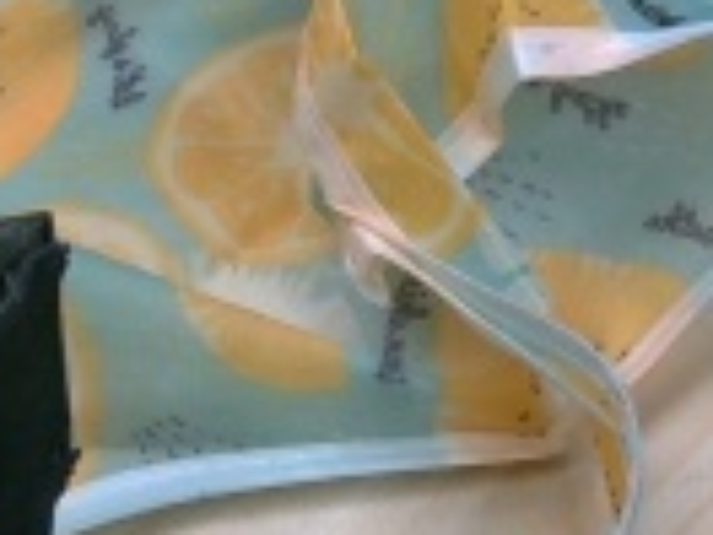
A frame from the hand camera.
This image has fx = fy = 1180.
Q: In terms of distance from the camera, does the spot at <283, 418> exceed the spot at <153, 213>?
(1) No
(2) Yes
A: 1
Q: the depth at the spot at <337, 235>?
(1) 7 inches
(2) 4 inches
A: 1
Q: Work out how far the spot at <602, 483> is from the camera's viewpoint.
(1) 6 inches
(2) 1 inch
(3) 2 inches
(4) 3 inches
A: 1
Q: How far off is the spot at <234, 391> from whoever took this picture?
(1) 6 inches
(2) 4 inches
(3) 17 inches
(4) 10 inches
A: 1
Q: How distant is the spot at <234, 391> from the spot at <602, 483>?
A: 2 inches
